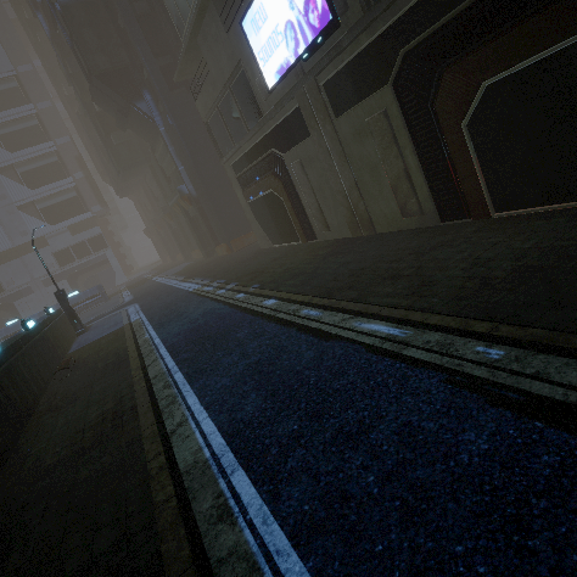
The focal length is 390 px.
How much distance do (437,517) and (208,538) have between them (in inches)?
92.4

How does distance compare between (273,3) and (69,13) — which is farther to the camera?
(69,13)

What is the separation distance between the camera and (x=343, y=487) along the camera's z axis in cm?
400

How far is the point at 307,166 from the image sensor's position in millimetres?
16592

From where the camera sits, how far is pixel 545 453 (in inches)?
134

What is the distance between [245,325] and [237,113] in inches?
553

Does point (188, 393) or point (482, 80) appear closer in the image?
point (188, 393)

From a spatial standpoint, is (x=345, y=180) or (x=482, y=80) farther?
(x=345, y=180)

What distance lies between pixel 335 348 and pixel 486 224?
19.1ft

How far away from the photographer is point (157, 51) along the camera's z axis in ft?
96.3

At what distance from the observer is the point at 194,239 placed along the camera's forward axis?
40.7 metres

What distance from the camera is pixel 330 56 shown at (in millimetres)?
12156

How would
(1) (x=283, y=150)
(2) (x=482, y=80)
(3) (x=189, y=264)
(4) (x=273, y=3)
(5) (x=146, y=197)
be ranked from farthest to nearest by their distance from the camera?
(5) (x=146, y=197), (3) (x=189, y=264), (1) (x=283, y=150), (4) (x=273, y=3), (2) (x=482, y=80)

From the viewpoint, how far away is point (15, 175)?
58.6 metres

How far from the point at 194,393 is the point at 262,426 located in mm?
2665

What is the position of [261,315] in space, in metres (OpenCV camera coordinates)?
(-0.78, 0.75, 11.08)

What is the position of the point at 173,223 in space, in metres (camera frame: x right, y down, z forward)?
(-13.63, -7.81, 45.71)

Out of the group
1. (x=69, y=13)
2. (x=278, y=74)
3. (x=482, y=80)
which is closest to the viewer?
(x=482, y=80)

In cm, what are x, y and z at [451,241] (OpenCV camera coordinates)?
(412, -121, 987)

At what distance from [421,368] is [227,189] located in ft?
95.4

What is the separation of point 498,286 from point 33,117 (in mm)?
73126

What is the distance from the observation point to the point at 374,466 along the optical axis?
4.08 metres

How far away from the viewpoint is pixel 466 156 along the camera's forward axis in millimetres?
9982
